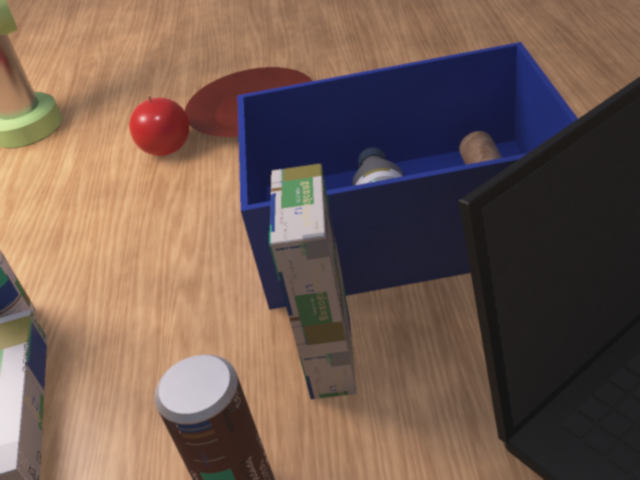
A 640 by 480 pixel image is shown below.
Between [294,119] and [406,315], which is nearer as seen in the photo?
[406,315]

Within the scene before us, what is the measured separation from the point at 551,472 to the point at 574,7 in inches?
30.51

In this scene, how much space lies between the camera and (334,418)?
1.869 feet

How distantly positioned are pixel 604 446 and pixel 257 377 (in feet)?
0.913

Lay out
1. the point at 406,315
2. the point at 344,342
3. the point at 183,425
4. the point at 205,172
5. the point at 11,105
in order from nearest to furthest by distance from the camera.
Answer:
the point at 183,425 < the point at 344,342 < the point at 406,315 < the point at 205,172 < the point at 11,105

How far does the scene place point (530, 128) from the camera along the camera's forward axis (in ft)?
2.440

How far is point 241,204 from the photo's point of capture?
60.2 centimetres

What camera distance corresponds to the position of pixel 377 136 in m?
0.791

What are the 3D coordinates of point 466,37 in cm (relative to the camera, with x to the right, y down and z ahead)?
(21.0, -29.1, 102.7)

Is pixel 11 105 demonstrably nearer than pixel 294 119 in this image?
No

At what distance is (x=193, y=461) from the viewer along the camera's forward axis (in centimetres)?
45.7

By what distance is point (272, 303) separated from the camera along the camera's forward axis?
668 millimetres

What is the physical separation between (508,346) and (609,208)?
122 millimetres

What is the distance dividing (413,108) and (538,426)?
1.243ft

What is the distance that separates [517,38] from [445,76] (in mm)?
309

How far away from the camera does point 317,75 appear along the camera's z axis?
1010mm

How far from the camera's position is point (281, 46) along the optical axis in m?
1.099

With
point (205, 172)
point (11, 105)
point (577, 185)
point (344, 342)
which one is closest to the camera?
point (577, 185)

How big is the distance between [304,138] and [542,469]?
429 millimetres

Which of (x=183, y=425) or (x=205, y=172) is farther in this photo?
(x=205, y=172)

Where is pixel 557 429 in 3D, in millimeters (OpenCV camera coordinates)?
(172, 137, 518)

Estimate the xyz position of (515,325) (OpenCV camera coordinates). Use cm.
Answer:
(13.0, 5.7, 47.4)

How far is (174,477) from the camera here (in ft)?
1.809
